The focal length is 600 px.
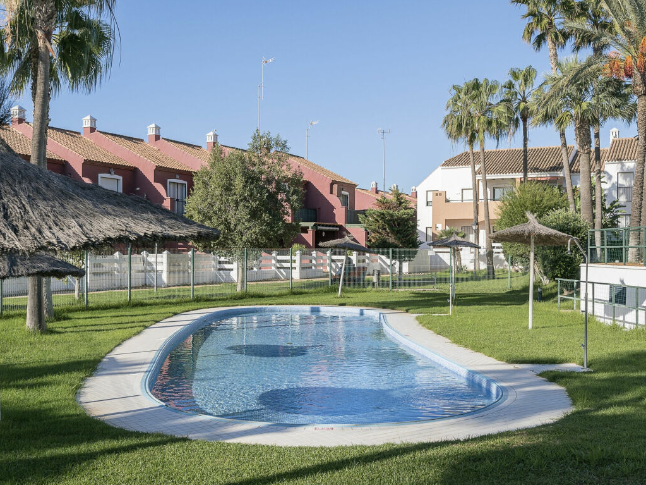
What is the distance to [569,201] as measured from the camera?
30.0 m

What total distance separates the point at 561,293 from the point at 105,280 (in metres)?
17.8

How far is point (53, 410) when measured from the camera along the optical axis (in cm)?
749

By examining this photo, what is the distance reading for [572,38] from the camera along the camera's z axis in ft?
90.9

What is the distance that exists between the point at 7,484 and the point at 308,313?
1593cm

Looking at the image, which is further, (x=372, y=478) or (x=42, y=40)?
(x=42, y=40)

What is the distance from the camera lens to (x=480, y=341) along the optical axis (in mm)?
12929

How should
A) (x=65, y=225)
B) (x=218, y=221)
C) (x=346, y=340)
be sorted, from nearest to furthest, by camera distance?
1. (x=65, y=225)
2. (x=346, y=340)
3. (x=218, y=221)

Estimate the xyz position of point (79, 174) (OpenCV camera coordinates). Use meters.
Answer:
(-13.03, -3.66, 32.86)

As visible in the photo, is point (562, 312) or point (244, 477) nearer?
point (244, 477)

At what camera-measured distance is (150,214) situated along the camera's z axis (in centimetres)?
512

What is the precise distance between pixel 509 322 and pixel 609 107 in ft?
46.9

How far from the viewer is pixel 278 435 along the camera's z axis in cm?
689

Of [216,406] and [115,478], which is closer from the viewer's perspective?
[115,478]

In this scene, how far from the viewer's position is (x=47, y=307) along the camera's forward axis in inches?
617

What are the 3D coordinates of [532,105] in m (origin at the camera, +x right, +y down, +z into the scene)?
(9.60, -6.29, 27.51)

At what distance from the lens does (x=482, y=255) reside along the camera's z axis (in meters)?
44.8

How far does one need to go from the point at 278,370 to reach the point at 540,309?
10.1m

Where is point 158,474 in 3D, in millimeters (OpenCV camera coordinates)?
(-1448, 2039, 5342)

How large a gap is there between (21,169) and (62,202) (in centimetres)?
38

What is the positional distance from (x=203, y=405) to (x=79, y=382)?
6.02ft

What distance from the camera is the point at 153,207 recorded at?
17.6 ft

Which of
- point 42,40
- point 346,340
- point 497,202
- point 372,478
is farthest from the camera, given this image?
point 497,202
